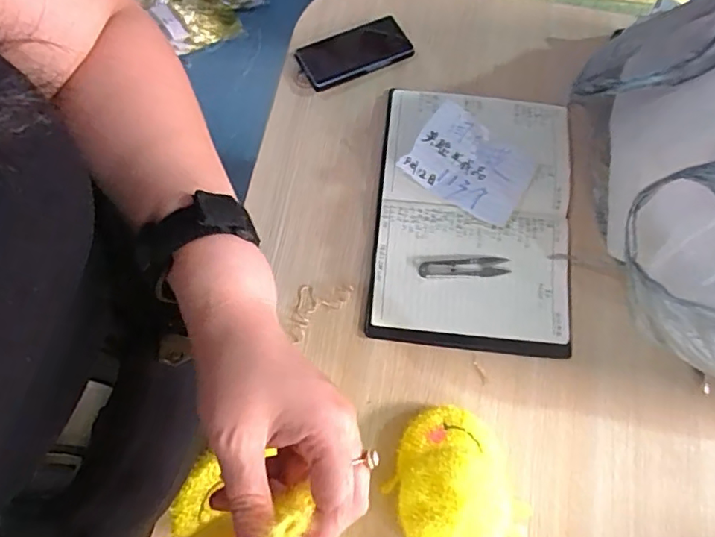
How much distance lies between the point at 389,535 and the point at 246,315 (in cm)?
43.8

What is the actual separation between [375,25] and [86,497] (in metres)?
0.728

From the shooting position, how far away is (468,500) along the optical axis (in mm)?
541

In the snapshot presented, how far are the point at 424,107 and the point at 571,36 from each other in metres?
0.272

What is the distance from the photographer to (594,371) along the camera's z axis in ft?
2.228

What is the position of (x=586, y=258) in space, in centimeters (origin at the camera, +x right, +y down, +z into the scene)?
(30.3, -1.3, 71.5)

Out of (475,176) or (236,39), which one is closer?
(475,176)

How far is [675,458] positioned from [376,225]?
0.462 metres

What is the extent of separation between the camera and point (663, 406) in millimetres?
667

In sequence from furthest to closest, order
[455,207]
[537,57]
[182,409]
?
[537,57] > [455,207] > [182,409]

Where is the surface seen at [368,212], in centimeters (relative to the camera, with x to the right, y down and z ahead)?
(1.5, -7.6, 73.5)

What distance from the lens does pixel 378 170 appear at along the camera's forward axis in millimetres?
758

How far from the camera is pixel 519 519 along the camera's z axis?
0.564 metres

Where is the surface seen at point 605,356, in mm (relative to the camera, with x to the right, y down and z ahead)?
(315, 111, 687)

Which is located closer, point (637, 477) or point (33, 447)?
point (33, 447)

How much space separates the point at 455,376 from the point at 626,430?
0.708ft

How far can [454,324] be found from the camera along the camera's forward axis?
0.681 m

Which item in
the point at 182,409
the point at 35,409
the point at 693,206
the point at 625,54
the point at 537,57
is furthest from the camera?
the point at 537,57

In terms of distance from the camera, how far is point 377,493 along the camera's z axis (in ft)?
2.017

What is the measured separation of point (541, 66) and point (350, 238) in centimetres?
40.0

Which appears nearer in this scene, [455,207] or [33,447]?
[33,447]

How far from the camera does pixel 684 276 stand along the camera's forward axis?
1.755 feet

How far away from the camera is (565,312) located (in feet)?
2.273
